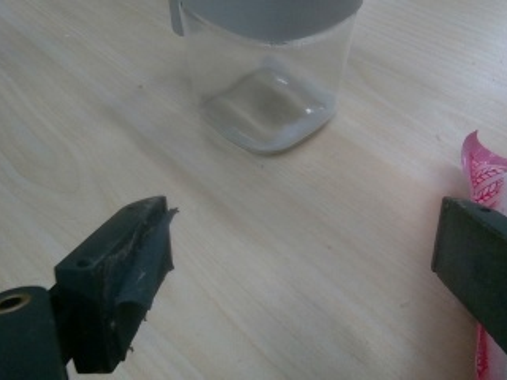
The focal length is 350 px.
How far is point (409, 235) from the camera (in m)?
0.165
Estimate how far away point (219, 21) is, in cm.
13.9
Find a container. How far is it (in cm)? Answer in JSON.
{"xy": [244, 86], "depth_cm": 23.0}
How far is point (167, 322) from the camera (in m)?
0.136
